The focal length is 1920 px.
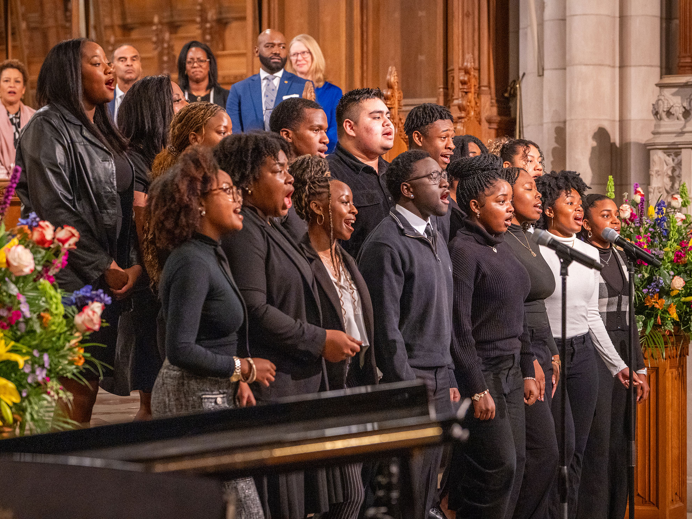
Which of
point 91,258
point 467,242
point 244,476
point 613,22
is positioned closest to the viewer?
point 244,476

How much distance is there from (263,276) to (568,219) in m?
3.98

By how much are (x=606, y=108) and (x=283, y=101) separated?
748cm

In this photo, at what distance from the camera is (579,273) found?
9627 millimetres

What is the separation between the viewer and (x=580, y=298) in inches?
380

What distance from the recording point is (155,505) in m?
2.70

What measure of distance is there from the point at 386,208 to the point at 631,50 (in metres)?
7.42

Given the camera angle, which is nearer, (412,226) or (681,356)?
(412,226)

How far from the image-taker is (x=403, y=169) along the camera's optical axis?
7.84 meters

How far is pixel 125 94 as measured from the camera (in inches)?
326

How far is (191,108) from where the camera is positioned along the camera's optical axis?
24.3ft

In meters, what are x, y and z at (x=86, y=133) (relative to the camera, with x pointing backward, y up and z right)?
(-7.17, 0.47, -0.97)

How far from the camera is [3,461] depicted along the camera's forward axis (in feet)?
9.06

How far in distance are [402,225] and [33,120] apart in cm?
150

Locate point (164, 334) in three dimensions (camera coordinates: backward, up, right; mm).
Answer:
(-6347, -248, -600)

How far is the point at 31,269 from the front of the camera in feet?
15.3

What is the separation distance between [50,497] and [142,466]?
1.87ft

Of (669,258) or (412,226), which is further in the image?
(669,258)

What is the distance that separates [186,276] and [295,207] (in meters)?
1.55

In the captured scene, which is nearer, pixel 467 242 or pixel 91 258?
pixel 91 258

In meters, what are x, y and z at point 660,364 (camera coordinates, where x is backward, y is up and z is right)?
(-11.70, -0.64, 1.92)

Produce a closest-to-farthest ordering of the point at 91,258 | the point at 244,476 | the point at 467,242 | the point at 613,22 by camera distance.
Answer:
the point at 244,476 → the point at 91,258 → the point at 467,242 → the point at 613,22

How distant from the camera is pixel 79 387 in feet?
23.3
